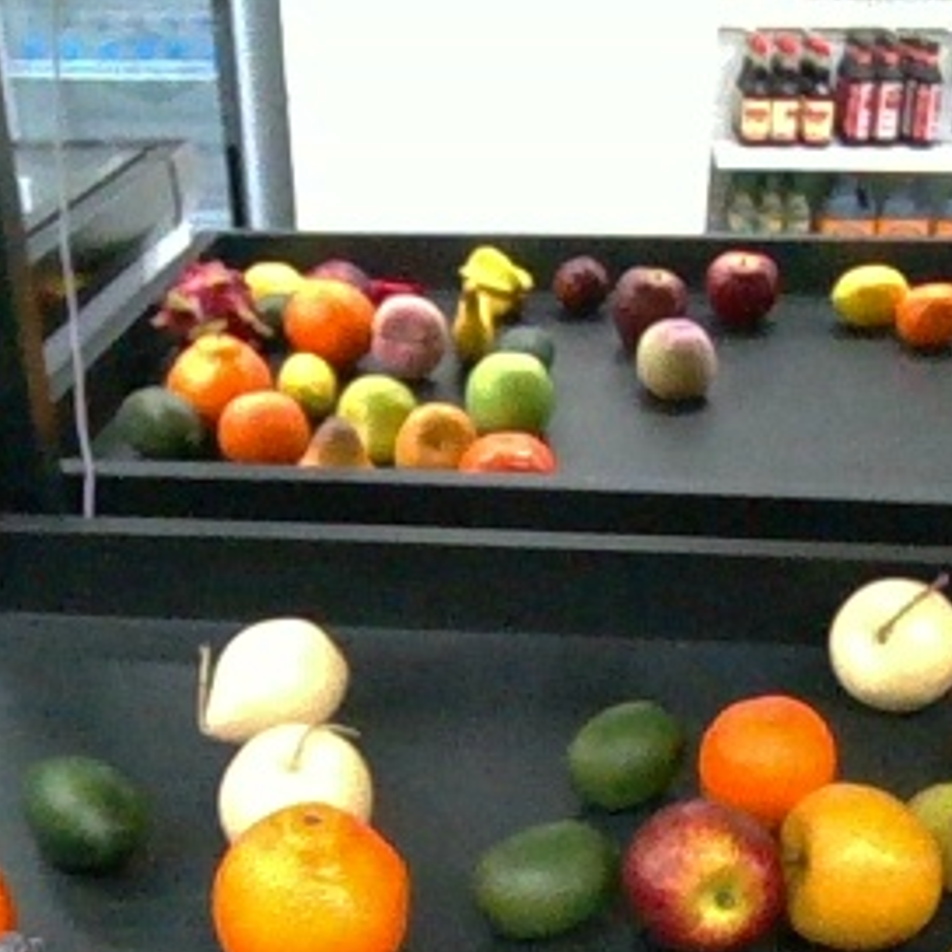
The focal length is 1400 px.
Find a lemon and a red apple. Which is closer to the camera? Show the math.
Lemon: at (869, 292), depth ~ 152.9 cm
Red apple: at (698, 873), depth ~ 70.0 cm
Compare the depths: 70.0 < 152.9
Closer to the camera: red apple
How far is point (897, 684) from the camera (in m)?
0.884
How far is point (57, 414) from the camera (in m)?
1.177
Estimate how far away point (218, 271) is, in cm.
150.8
